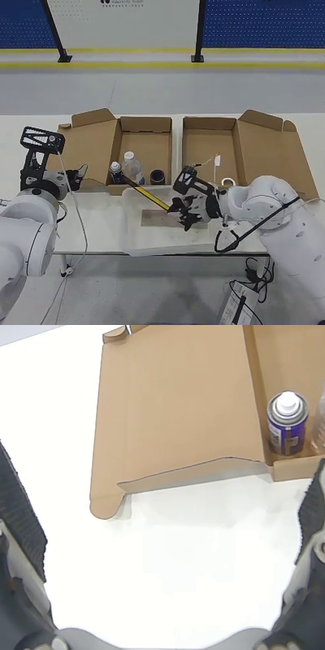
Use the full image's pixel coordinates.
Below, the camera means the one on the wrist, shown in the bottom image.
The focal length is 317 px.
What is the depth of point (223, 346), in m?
0.453
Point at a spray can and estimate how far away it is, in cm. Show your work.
Location: (287, 423)
Endpoints: (268, 424), (306, 424)
Size in pixels = 306 - 268 = 38 px
True size ≈ 4.2 cm
Depth = focal length · true size / size in pixels = 317 · 4.2 / 38 = 35.0 cm
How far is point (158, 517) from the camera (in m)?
0.447
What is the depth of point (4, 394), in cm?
64.9
